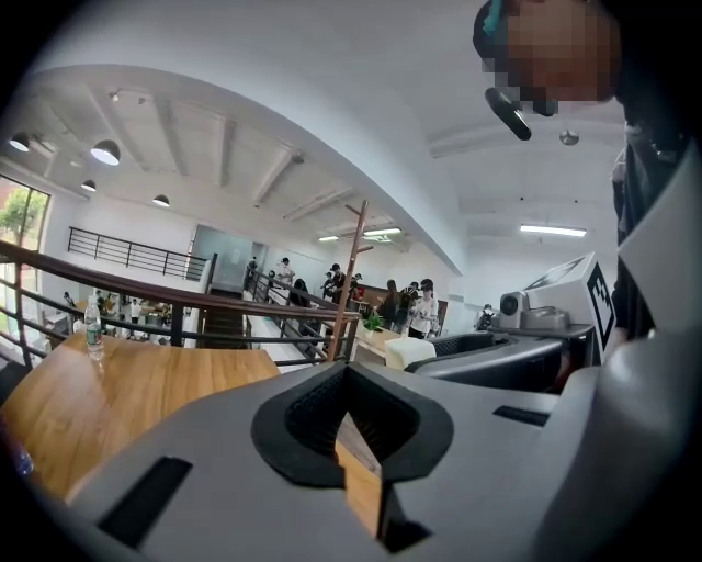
In three-dimensional space, how far apart are point [449, 263] and point [420, 228]? Give it in m.
It's about 1.48 metres.
How far away does point [449, 263] sit from the point where this was shot? Give it in m.
Approximately 2.81 metres.
Hey, which is nearer the camera, point [385, 248] or point [246, 156]?
Point [246, 156] is the nearer one.
Guess how far point [407, 214] is from the lens. Give it in m.
It's roughly 1.57 metres from the lens.
Which of point [420, 228] and point [402, 253] is at the greater distance from the camera?
point [402, 253]
What depth would a depth sensor at the camera report for point [344, 130]? Give it in m.
0.96 metres.
Can you estimate how far point [407, 214] is from point [402, 253]? Give it in m.
Roughly 3.21 metres.
